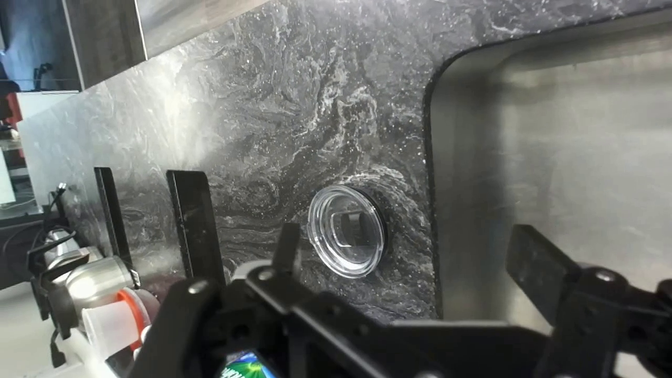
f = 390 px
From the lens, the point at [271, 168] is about 449 millimeters away.
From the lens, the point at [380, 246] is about 358 millimeters away.
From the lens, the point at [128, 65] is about 2680 millimeters away.
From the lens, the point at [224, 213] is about 558 millimeters away.
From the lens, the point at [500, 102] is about 369 millimeters away.
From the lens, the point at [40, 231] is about 1268 millimeters away.
